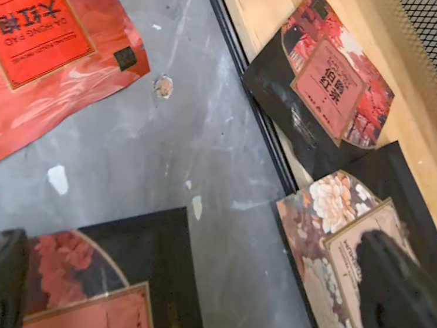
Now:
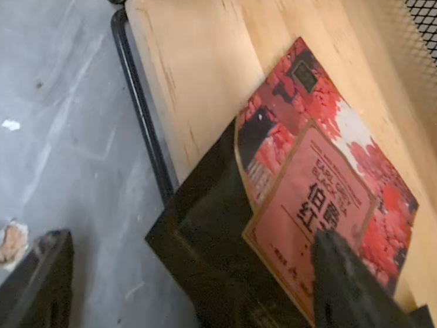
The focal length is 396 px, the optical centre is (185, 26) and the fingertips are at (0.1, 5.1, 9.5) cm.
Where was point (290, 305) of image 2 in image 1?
[318, 124]
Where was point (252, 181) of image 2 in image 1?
[293, 61]
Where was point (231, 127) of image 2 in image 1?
[279, 32]
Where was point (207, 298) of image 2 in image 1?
[273, 114]
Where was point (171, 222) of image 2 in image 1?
[252, 75]
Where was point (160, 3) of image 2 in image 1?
out of view
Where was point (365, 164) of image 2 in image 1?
[359, 65]
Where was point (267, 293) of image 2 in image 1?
[305, 116]
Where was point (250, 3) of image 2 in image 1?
out of view
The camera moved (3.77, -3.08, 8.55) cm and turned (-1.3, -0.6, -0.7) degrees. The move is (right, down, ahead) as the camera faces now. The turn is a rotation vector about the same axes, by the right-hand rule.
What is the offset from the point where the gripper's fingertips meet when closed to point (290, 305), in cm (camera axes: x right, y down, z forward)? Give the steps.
Match in image 1: (318, 124)
Lens distortion: small
With the camera's turn undone = (318, 124) rotated by (1.3, 0.6, 0.7) degrees = (321, 116)
Shift in y = 116 − 305 = -189 px
Pixels from centre = 116 − 26 = 90 px
Depth = (focal length × move down − pixels from centre × move ahead) ÷ shift = (396 × (-3.08) − 90 × 8.55) ÷ (-189) = (-1219.68 − 769.5) ÷ (-189) = -1989.18 ÷ (-189) = 10.5 cm
Right of the camera ≈ 2.8 cm
Down from the camera ≈ 6.9 cm
Offset = (right, down, depth) − fingertips = (2.8, 6.9, 10.5) − (0.1, 5.1, 9.5) = (2.7, 1.8, 1.0) cm
Would the fingertips close on that exact spot? no
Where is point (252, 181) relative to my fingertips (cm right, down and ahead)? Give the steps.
Match in image 1: (293, 61)
Lens distortion: small
With the camera's turn undone = (293, 61) rotated by (1.3, 0.6, 0.7) degrees = (297, 53)
Shift in y = 53 − 181 = -128 px
Pixels from centre = 53 − 26 = 27 px
Depth = (focal length × move down − pixels from centre × move ahead) ÷ shift = (396 × (-3.08) − 27 × 8.55) ÷ (-128) = (-1219.68 − 230.85) ÷ (-128) = -1450.53 ÷ (-128) = 11.3 cm
Right of the camera ≈ 1.9 cm
Down from the camera ≈ 4.1 cm
Offset = (right, down, depth) − fingertips = (1.9, 4.1, 11.3) − (0.1, 5.1, 9.5) = (1.8, -1.0, 1.8) cm
Would the fingertips close on that exact spot? no
